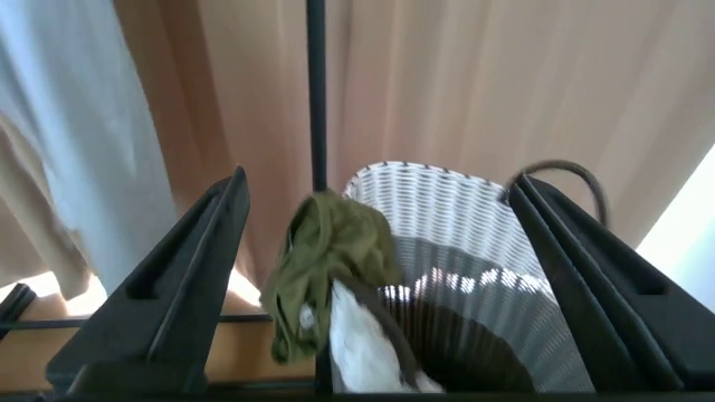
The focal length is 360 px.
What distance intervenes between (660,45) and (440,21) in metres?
0.386

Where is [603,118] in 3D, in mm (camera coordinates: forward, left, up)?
(701, -488, 163)

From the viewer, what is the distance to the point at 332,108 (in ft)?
2.127

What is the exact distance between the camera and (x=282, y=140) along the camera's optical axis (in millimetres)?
681

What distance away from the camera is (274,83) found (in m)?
0.609

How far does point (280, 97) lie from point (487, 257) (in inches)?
17.50

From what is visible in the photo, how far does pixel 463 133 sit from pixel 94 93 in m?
0.624

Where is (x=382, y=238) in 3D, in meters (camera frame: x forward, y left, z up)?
(0.451, -0.034, -0.046)

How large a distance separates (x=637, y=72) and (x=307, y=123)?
0.602 m

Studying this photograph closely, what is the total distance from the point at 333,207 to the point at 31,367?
0.766 meters

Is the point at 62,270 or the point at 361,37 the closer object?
the point at 361,37

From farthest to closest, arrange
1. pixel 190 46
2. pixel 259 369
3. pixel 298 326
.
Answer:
pixel 259 369
pixel 190 46
pixel 298 326

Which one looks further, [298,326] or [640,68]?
[640,68]

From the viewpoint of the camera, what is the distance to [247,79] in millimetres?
600

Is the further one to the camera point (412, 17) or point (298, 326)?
point (412, 17)

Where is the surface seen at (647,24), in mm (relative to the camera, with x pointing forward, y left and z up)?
(593, -488, 297)

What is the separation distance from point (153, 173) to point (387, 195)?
365 mm

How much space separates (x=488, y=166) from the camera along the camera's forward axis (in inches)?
31.77

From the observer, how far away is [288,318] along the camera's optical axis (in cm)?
41.5

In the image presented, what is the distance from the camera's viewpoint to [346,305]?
1.212 ft

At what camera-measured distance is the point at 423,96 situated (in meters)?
0.670

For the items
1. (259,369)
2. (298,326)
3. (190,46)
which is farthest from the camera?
(259,369)

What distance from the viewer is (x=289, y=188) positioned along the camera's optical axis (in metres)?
0.757
